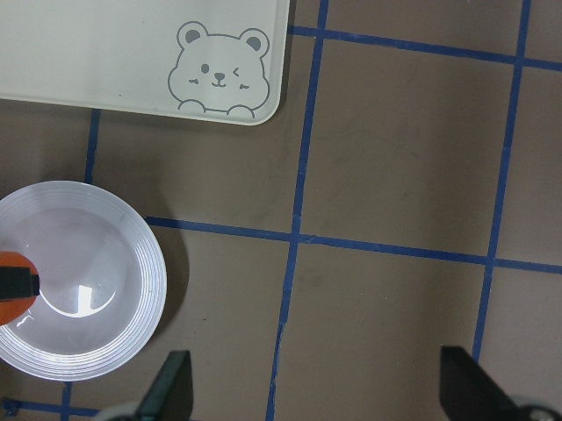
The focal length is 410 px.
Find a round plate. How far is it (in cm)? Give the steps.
Pixel: (92, 249)
Edges: (82, 183), (82, 379)
Size in pixels = 379 - 183 = 196 px
Real size ≈ 22.1 cm
Depth = focal length · real size / size in pixels = 410 · 22.1 / 196 = 46.2 cm
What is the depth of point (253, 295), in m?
0.487
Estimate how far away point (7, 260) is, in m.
0.380
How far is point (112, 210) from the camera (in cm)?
44.7
